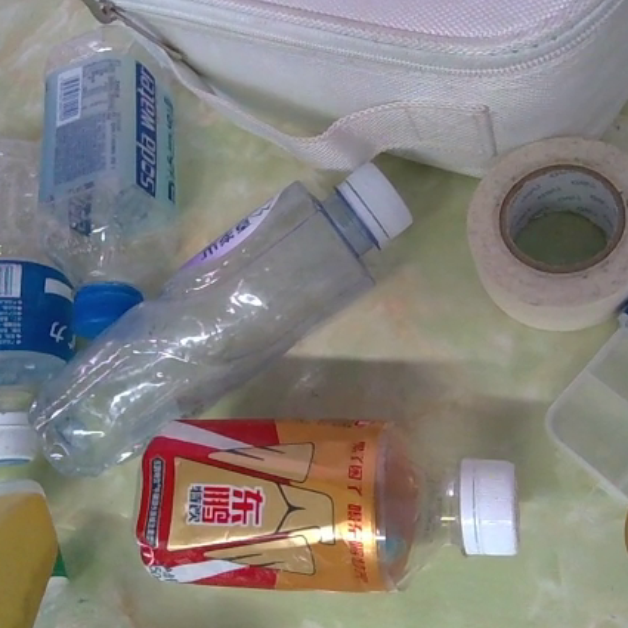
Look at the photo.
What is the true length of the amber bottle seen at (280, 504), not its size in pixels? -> 12.9 centimeters
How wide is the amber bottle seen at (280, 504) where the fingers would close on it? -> 5.4 centimeters
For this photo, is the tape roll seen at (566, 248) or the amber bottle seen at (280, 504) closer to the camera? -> The amber bottle
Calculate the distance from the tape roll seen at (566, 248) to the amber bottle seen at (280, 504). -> 14.9 centimeters
